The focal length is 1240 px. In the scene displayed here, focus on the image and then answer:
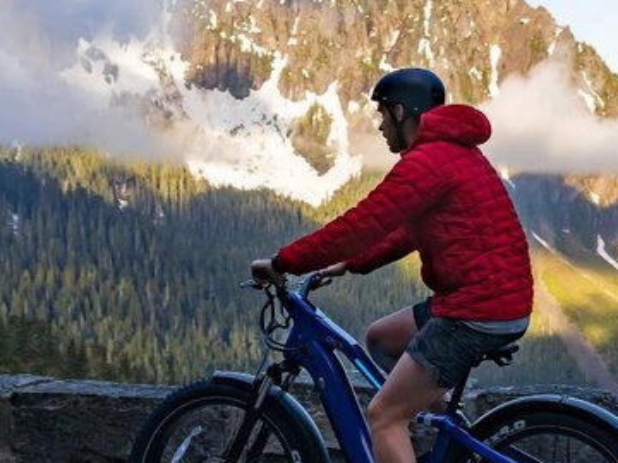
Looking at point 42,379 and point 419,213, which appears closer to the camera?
point 419,213

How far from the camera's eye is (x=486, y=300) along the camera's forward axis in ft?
15.6

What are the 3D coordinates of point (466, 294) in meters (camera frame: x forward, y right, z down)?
(4.76, 0.60, 0.24)

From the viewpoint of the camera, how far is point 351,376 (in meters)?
5.31

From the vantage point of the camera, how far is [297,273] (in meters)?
4.97

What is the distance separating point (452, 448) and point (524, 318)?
1.96ft

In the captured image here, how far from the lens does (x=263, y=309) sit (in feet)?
17.0

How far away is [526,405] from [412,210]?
2.96 ft

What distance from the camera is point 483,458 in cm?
489

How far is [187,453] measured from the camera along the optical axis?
5292 millimetres

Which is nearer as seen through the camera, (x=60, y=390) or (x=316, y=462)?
(x=316, y=462)

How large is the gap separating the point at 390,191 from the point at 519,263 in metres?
0.59

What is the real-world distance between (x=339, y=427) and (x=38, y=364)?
73.2 metres

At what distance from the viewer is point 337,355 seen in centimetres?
521

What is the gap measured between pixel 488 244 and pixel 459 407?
0.75m

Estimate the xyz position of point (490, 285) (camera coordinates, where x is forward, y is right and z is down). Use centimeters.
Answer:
(476, 69, 21)

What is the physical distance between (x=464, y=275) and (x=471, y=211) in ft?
0.80

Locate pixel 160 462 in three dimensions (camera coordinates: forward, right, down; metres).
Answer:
(5.33, -0.64, 0.99)

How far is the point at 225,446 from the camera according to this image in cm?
528

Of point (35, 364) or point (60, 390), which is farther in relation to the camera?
point (35, 364)

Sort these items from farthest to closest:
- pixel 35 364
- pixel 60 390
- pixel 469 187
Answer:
pixel 35 364, pixel 60 390, pixel 469 187

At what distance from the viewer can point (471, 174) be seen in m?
4.76

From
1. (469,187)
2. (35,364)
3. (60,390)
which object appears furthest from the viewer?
(35,364)
